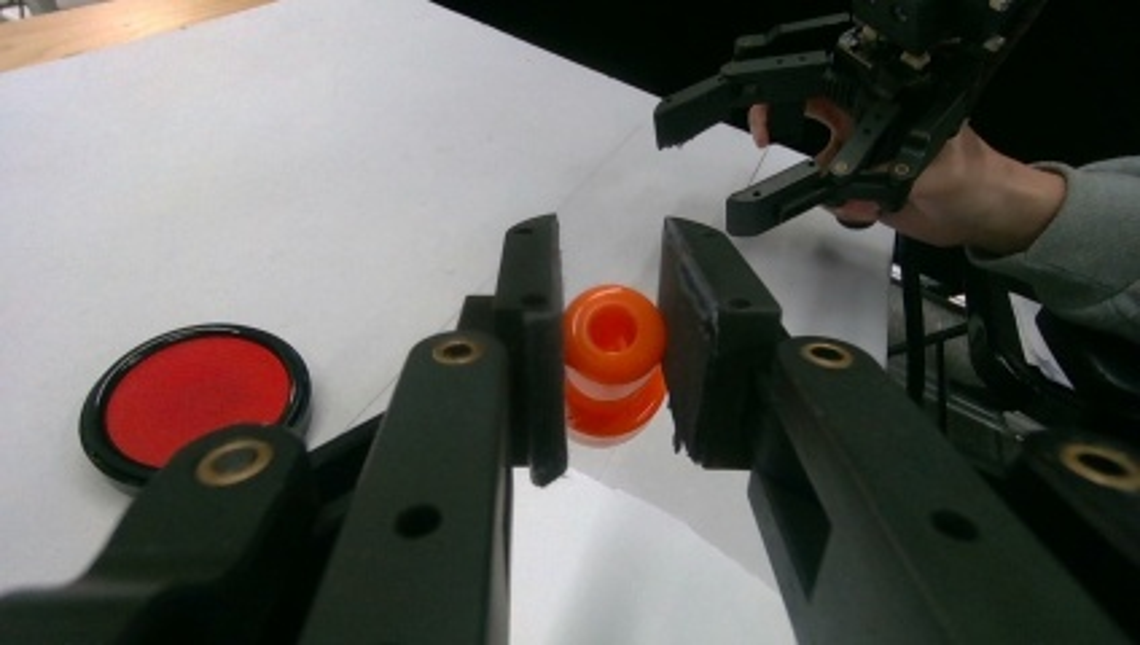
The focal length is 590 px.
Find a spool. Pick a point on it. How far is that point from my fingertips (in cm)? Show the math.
Where the fingertips would meet: at (595, 297), depth ≈ 10.8 cm
Spool: at (611, 321), depth ≈ 10.7 cm
Ahead = object depth - fingertip depth = 10.7 - 10.8 = -0.1 cm
Right of the fingertips ≈ 0.3 cm
Down from the fingertips ≈ 0.4 cm
Total distance = sqrt(ahead^2 + right^2 + down^2) = sqrt((-0.1)^2 + 0.3^2 + 0.4^2) = 0.5 cm
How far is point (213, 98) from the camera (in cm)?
34.5
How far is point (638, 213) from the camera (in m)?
0.36
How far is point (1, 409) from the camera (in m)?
0.20
